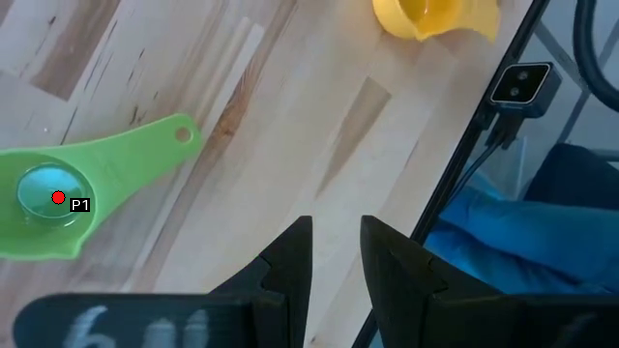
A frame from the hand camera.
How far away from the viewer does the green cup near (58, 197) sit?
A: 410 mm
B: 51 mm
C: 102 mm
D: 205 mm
D
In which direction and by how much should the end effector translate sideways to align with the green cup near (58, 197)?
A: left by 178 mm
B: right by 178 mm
A
